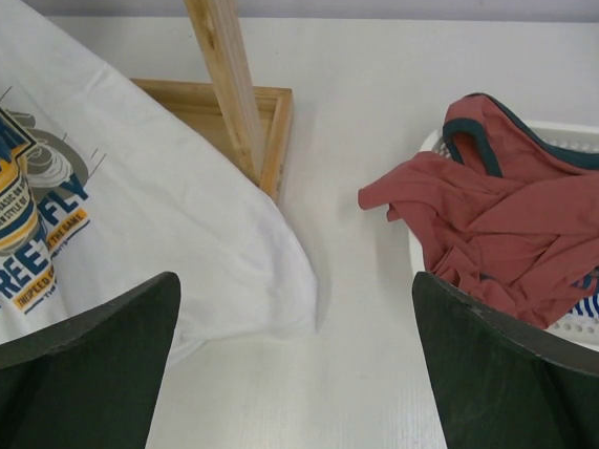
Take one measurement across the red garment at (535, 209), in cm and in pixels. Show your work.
True size ≈ 20.9 cm
Opposite edges: (445, 125), (595, 265)
Size in the image = √((595 - 445)² + (265 - 125)²) = 205 px
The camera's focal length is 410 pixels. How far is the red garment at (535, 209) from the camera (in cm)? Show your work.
Depth = focal length · true size / size in the image = 410 · 20.9 / 205 = 41.8 cm
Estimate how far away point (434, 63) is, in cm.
60.3
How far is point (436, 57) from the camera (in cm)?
60.7
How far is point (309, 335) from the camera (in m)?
0.450
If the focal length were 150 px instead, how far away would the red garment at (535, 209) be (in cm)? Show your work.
Depth = focal length · true size / size in the image = 150 · 20.9 / 205 = 15.3 cm
